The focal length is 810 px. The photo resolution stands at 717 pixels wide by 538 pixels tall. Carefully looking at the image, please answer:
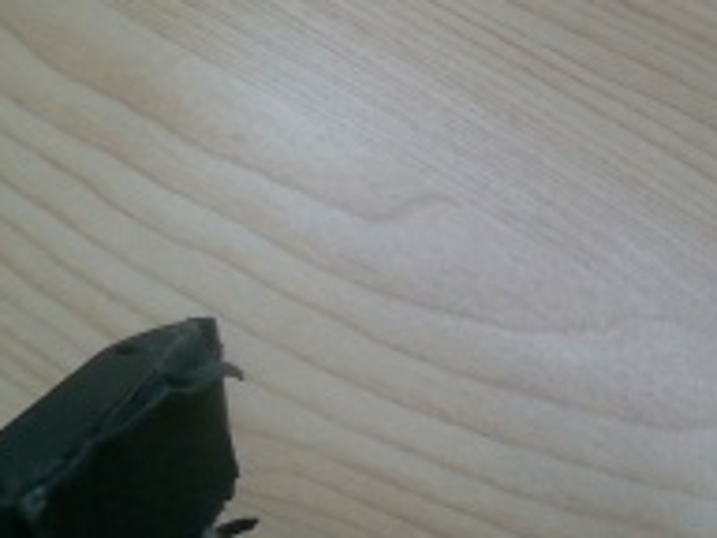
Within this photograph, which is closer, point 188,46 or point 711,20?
point 711,20

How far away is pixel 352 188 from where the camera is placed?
18.7 cm

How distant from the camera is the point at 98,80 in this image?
0.204 metres

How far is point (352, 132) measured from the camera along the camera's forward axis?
0.190 metres

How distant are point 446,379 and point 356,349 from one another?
2.0 centimetres

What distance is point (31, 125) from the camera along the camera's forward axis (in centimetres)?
20.4

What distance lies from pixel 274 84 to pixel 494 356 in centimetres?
8.2

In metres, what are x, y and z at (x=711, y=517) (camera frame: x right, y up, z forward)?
(0.073, -0.052, 0.155)

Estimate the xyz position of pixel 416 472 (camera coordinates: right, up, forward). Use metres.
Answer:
(0.013, -0.043, 0.169)

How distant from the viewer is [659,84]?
180 mm

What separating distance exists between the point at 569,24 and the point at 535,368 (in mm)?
82

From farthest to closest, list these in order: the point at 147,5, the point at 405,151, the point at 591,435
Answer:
1. the point at 147,5
2. the point at 405,151
3. the point at 591,435

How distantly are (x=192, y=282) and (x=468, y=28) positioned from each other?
0.281ft

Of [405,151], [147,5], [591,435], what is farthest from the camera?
[147,5]

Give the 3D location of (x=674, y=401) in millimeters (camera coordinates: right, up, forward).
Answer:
(67, -28, 163)

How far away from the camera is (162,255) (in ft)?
0.625

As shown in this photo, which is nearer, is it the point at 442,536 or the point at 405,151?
the point at 442,536

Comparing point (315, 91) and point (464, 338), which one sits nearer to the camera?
point (464, 338)

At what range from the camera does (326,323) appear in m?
0.180

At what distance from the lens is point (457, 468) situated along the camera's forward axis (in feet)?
0.550

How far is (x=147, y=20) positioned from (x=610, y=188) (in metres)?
0.116

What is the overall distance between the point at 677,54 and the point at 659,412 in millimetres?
84

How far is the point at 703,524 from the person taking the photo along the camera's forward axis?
155mm
